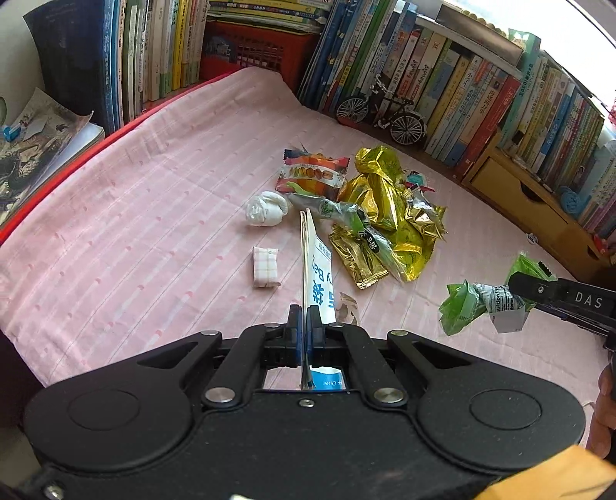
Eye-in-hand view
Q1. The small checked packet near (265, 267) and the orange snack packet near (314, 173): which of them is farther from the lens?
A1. orange snack packet

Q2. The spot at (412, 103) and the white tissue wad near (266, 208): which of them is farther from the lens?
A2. spot at (412, 103)

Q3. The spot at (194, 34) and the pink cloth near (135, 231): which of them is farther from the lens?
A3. spot at (194, 34)

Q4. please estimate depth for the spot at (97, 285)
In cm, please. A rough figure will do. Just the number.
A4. 23

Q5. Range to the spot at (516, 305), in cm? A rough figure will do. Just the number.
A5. 19

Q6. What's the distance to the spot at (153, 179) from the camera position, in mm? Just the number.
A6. 316

